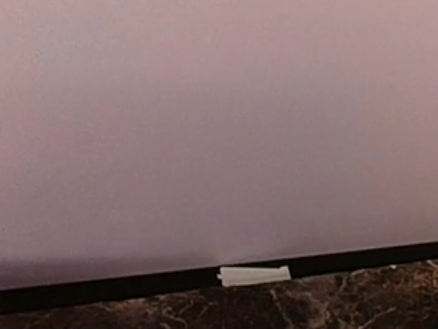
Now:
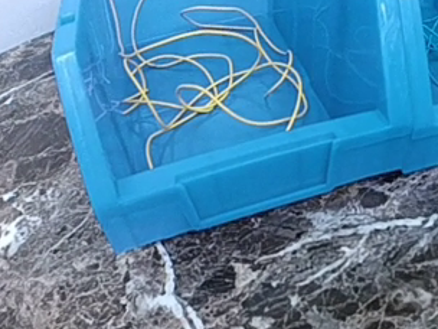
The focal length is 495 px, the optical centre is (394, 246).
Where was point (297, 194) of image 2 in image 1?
out of view
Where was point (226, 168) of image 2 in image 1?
out of view
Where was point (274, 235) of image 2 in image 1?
out of view
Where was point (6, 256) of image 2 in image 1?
out of view
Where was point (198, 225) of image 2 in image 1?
out of view
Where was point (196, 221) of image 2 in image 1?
out of view
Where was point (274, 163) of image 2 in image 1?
out of view
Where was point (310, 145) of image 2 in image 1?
out of view
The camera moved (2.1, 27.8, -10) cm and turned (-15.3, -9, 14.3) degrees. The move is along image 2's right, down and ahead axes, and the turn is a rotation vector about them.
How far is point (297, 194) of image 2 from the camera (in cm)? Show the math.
Same point in image 1: out of view, so can't triangulate
Depth by eye ≈ 23.6 cm
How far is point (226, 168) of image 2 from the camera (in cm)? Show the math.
Same point in image 1: out of view, so can't triangulate
Depth by eye ≈ 20.5 cm
